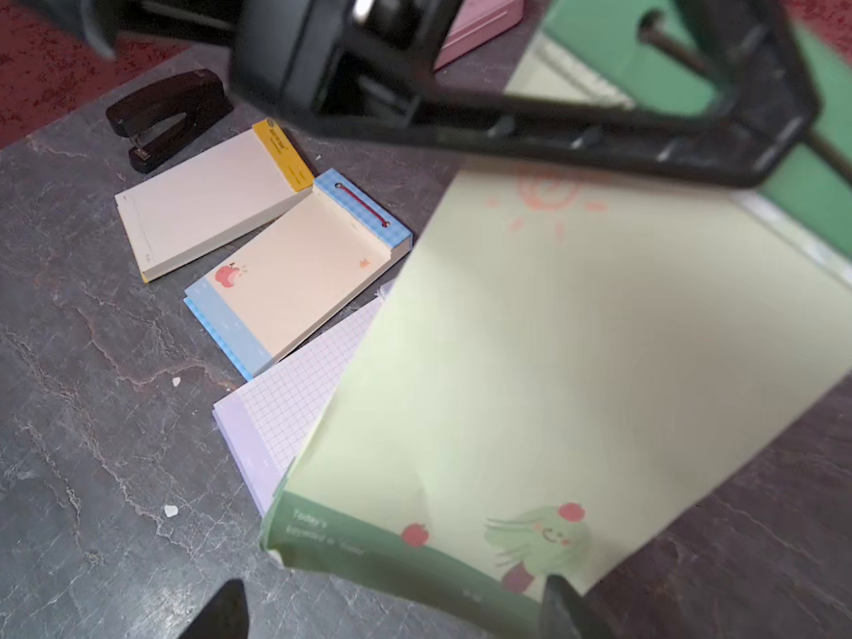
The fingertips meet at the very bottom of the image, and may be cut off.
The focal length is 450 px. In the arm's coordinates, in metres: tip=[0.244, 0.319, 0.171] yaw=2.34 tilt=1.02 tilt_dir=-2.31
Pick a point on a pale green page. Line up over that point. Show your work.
Pale green page: pixel (604, 337)
Going straight down, the gripper lands at: (420, 633)
Offset right in the picture ≈ 0.048 m
Offset up in the picture ≈ 0.047 m
Picture right, in the arm's axes = (cos(yaw), sin(yaw)) = (cos(2.34), sin(2.34)) = (-0.696, 0.718)
Picture up, in the arm's axes = (-sin(yaw), cos(yaw)) = (-0.718, -0.696)
Move = offset right * picture right + offset up * picture up = 0.048 * (-0.696, 0.718) + 0.047 * (-0.718, -0.696) = (-0.067, 0.002) m
Target = tip + move = (0.244, 0.319) + (-0.067, 0.002) = (0.177, 0.321) m
Length of the move = sqrt((-0.067)^2 + 0.002^2) = 0.067 m
Lined up to begin with (within 0.02 m)? 0.067 >= 0.02, so no
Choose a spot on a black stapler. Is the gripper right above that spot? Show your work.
Black stapler: pixel (189, 98)
Going straight down, the gripper lands at: (420, 633)
Offset right in the picture ≈ -0.189 m
Offset up in the picture ≈ 0.378 m
Picture right, in the arm's axes = (cos(yaw), sin(yaw)) = (cos(2.34), sin(2.34)) = (-0.696, 0.718)
Picture up, in the arm's axes = (-sin(yaw), cos(yaw)) = (-0.718, -0.696)
Move = offset right * picture right + offset up * picture up = -0.189 * (-0.696, 0.718) + 0.378 * (-0.718, -0.696) = (-0.140, -0.399) m
Target = tip + move = (0.244, 0.319) + (-0.140, -0.399) = (0.104, -0.080) m
Length of the move = sqrt((-0.140)^2 + (-0.399)^2) = 0.423 m
Lined up (within 0.02 m)? 0.423 >= 0.02, so no
